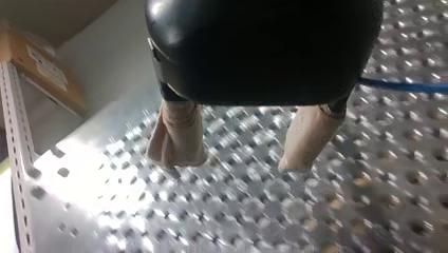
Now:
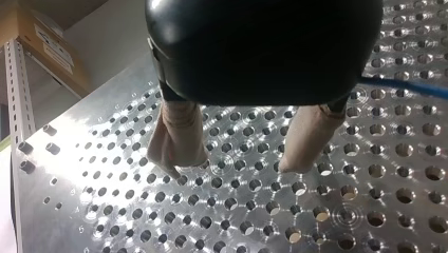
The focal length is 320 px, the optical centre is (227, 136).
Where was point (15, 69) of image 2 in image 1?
[10, 91]
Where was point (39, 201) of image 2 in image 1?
[53, 228]
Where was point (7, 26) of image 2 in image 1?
[0, 48]
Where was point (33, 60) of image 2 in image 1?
[27, 81]
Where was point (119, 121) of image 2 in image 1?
[132, 140]
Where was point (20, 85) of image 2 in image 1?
[17, 108]
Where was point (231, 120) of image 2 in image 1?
[251, 132]
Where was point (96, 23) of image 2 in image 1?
[88, 40]
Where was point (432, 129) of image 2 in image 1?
out of view
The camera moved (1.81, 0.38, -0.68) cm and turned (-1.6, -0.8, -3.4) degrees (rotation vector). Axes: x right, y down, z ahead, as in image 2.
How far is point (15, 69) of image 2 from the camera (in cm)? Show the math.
In image 1: (10, 91)
Lens distortion: small
With the camera's turn undone = (10, 91) rotated by (1.6, 0.8, 3.4) degrees = (19, 70)
Parallax in x = 19 - 15 = 4 px, too small to triangulate
Estimated depth: about 103.2 cm
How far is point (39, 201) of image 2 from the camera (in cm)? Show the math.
In image 1: (53, 228)
Lens distortion: small
With the camera's turn undone = (53, 228) rotated by (1.6, 0.8, 3.4) degrees = (55, 208)
Parallax in x = 55 - 39 = 16 px
Pixels from centre = 55 - 227 = -172 px
Depth = (focal length * move right - pixels from centre * move ahead) / parallax = (320 * 1.81 - (-172) * (-0.68)) / 16 = (579.2 - 116.96) / 16 = 462.24 / 16 = 28.9 cm
